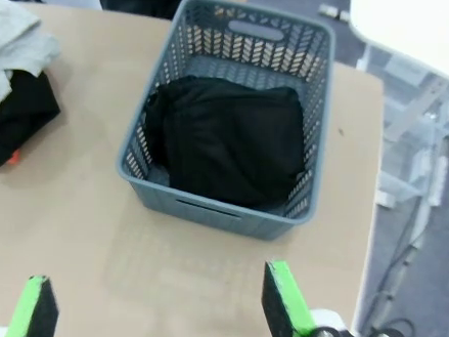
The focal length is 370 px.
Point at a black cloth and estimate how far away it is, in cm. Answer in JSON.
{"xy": [227, 138], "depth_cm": 42.9}
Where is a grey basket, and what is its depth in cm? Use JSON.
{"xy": [248, 45], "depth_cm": 55.6}
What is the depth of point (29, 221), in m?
0.516
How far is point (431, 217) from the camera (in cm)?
136.3
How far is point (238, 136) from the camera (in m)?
0.426
